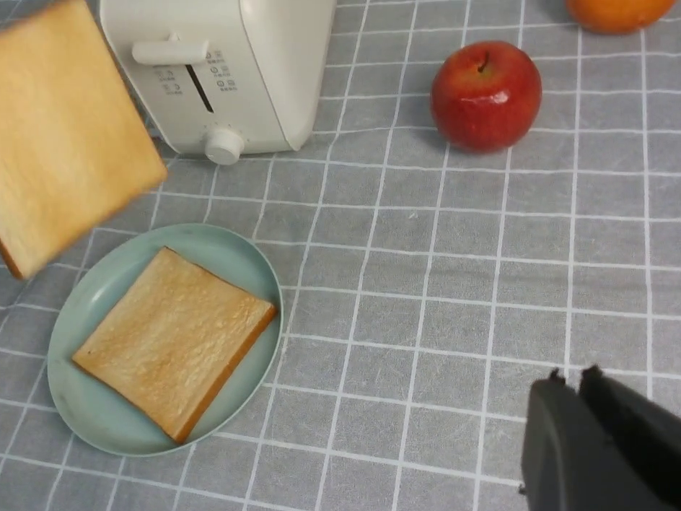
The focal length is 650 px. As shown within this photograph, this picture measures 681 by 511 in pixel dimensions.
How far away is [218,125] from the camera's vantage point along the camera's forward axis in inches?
20.41

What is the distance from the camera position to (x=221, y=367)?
45.7cm

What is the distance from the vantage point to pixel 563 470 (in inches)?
3.41

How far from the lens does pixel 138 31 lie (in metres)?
0.446

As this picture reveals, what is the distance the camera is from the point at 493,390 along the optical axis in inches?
16.93

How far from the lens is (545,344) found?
0.438m

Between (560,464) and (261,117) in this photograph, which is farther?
(261,117)

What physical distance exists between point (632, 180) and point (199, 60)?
31.9 cm

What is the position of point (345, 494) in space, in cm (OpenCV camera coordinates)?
(0.3, 15.3, 41.6)

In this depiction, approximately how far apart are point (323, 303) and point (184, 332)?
105 millimetres

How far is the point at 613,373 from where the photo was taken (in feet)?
1.376

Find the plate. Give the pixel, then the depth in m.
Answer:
[91,401], 0.483 m

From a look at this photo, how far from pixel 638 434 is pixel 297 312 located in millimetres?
403

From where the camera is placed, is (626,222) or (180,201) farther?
(180,201)

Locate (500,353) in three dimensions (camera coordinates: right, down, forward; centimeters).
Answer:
(10.7, 6.6, 44.2)

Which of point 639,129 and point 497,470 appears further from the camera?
point 639,129

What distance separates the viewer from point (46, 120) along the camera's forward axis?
1.173ft
